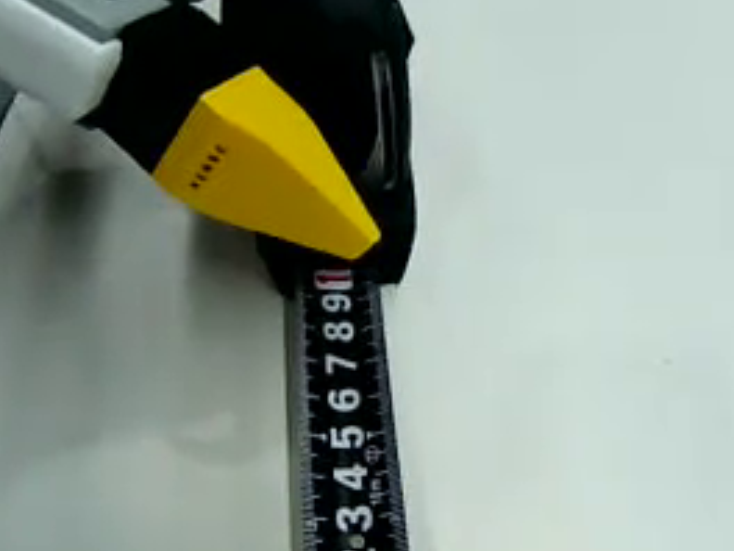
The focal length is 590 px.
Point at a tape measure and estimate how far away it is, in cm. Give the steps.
Pixel: (343, 421)
Endpoints: (294, 465), (397, 460)
Span in the image = sqrt((397 - 294)**2 + (465 - 460)**2) = 103 px
Actual span ~ 2.3 cm
Distance from the camera = focal length * actual span / span in the image = 590 * 2.3 / 103 = 13.2 cm
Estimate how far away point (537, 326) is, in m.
0.159
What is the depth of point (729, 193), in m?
0.181
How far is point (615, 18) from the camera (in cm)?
24.8
